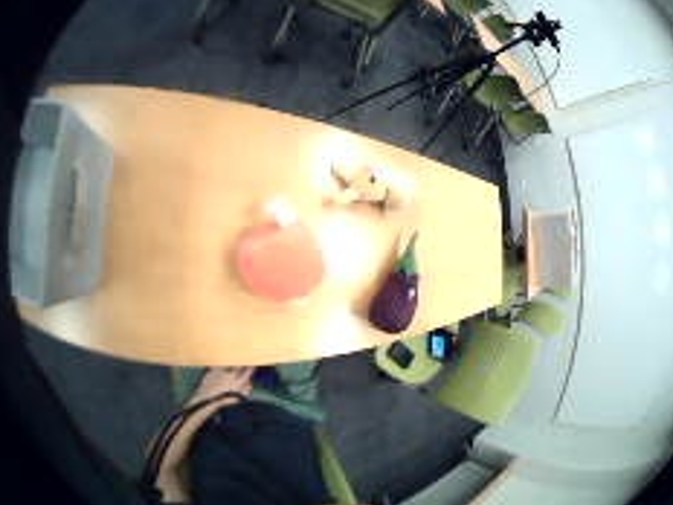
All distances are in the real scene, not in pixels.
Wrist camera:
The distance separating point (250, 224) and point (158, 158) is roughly 0.191 m.
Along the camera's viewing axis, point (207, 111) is 0.293 m out.
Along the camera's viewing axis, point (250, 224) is 0.343 m out.
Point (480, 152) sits 1.875 m from the camera.
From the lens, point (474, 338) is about 0.981 m away.
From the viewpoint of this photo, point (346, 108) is 0.967 m away.
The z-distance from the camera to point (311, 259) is 0.353 m.
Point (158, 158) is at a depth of 0.267 m.
